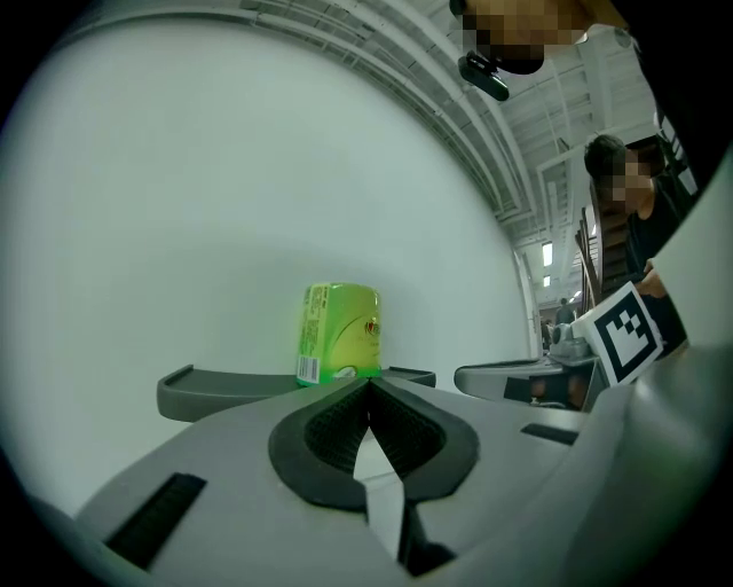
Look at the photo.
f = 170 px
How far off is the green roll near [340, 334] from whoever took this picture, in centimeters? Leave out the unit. 15.9
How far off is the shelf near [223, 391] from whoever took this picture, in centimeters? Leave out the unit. 9.0
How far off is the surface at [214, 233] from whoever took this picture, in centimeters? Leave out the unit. 16.9
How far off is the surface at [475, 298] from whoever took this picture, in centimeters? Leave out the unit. 60.9
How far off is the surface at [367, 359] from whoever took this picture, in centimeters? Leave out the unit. 16.5
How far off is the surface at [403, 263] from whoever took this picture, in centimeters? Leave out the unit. 37.2
